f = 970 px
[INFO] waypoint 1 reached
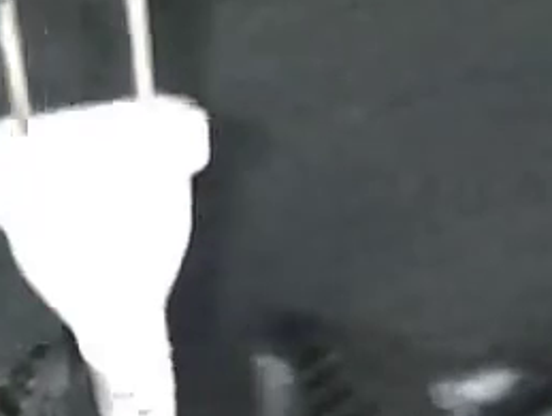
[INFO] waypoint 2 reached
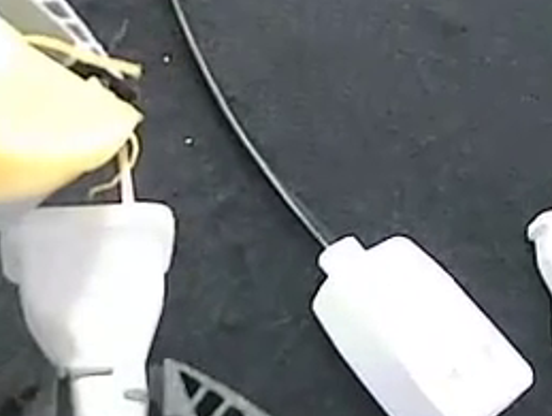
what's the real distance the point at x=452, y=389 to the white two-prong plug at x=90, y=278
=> 13 centimetres
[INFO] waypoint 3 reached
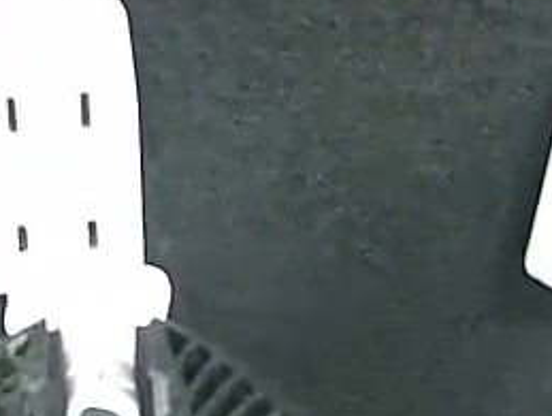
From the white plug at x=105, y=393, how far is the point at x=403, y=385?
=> 10 centimetres
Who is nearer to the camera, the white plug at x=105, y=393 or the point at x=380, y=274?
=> the white plug at x=105, y=393
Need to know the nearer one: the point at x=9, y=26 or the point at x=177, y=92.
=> the point at x=9, y=26
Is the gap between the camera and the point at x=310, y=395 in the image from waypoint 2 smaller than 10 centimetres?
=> no
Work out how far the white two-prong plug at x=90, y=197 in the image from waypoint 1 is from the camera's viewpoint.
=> 10 centimetres
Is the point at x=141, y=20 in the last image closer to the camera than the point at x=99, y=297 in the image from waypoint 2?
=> no
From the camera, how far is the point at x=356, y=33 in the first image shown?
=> 10 centimetres
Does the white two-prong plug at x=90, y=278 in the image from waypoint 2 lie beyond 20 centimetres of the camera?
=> no
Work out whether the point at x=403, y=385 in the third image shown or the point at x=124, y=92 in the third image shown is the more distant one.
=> the point at x=403, y=385 in the third image shown
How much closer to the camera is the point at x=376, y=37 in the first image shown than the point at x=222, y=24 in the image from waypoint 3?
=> 7 centimetres
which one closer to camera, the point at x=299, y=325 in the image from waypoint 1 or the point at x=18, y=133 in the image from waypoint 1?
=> the point at x=18, y=133 in the image from waypoint 1
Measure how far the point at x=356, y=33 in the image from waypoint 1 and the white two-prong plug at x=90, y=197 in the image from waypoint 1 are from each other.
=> 3 centimetres
